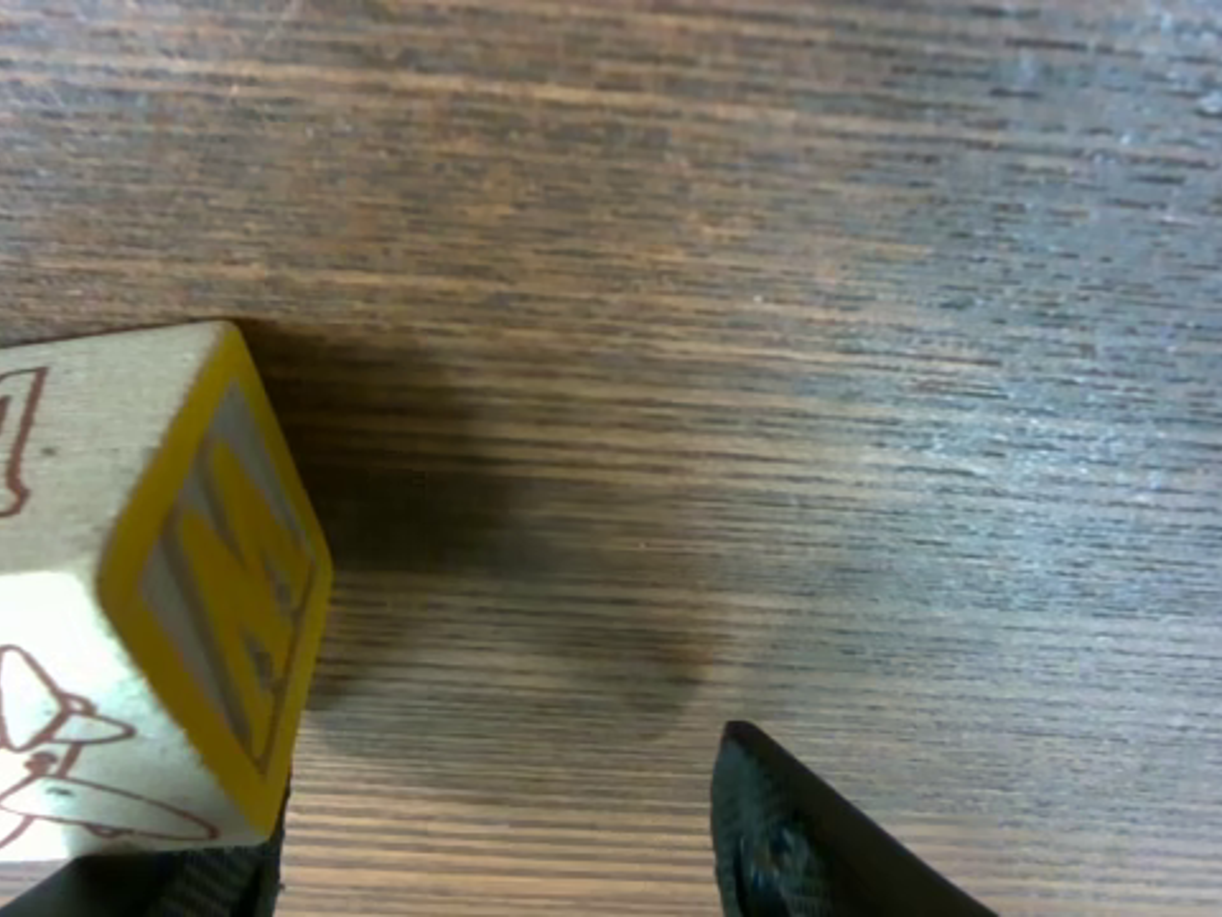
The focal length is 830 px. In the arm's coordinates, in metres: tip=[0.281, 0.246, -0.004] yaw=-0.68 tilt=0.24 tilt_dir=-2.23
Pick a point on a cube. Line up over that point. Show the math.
Cube: pixel (14, 584)
Spot straight below the gripper: (499, 708)
Offset right in the picture ≈ -0.026 m
Offset up in the picture ≈ 0.053 m
Picture right, in the arm's axes = (cos(yaw), sin(yaw)) = (cos(-0.68), sin(-0.68)) = (0.778, -0.629)
Picture up, in the arm's axes = (-sin(yaw), cos(yaw)) = (0.629, 0.778)
Move = offset right * picture right + offset up * picture up = -0.026 * (0.778, -0.629) + 0.053 * (0.629, 0.778) = (0.013, 0.058) m
Target = tip + move = (0.281, 0.246) + (0.013, 0.058) = (0.294, 0.304) m
Distance to move = sqrt(0.013^2 + 0.058^2) = 0.059 m
Lined up before the move (within 0.02 m)? 0.059 >= 0.02, so no
